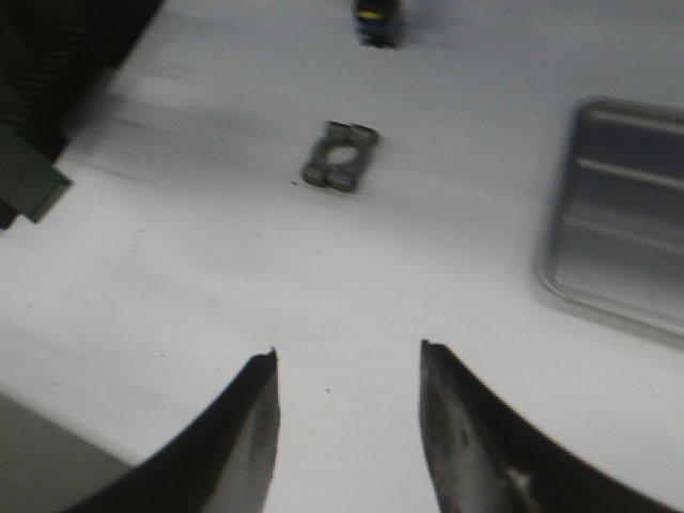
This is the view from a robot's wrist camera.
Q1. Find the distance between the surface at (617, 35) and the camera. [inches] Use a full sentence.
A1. In camera coordinates, the surface at (617, 35) has a depth of 15.7 inches.

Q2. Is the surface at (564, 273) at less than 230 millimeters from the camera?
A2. No.

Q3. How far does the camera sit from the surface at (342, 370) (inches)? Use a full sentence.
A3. Seen from the camera, the surface at (342, 370) lies at a depth of 12.6 inches.

